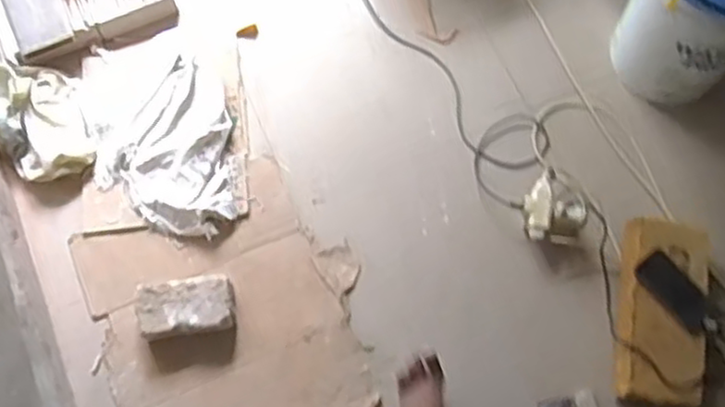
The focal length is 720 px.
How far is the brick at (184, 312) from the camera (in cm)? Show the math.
Endpoints: (136, 314), (235, 299)
Actual size: about 21.6 cm
Size in the image = sqrt((235 - 136)^2 + (314 - 299)^2) = 100 px
Distance from the camera = focal length * actual size / size in the image = 720 * 21.6 / 100 = 155.5 cm
